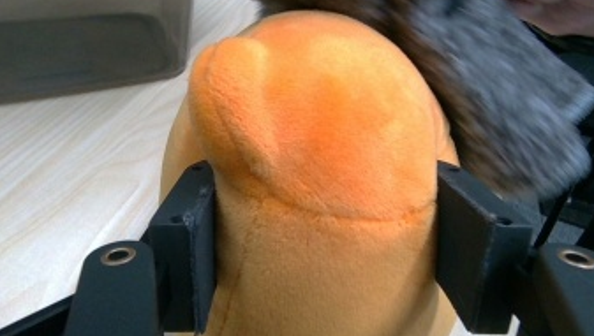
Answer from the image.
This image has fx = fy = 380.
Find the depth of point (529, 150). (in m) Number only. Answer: 0.121
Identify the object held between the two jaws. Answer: It is a plush soft toy.
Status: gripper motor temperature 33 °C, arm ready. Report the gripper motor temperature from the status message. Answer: The gripper motor temperature is 33 °C.
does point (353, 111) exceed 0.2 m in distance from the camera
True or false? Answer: False
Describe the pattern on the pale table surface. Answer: The table surface has a light wood-grain pattern.
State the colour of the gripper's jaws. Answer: The gripper's jaws are black.
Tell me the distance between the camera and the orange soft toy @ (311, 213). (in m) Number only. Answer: 0.074
